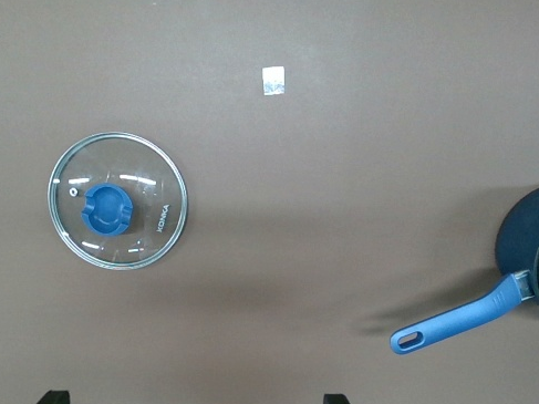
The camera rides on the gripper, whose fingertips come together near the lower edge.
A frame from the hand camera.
Check: the small pale square tag lies to the left of the end effector?
A. No B. Yes
=> A
How far forward must the end effector still travel before its fingertips come level with the small pale square tag?
A. 23.1 inches B. 13.9 inches
=> B
Which direction along the image's vertical axis must the gripper shift to point at the small pale square tag?
A. down B. up
=> B
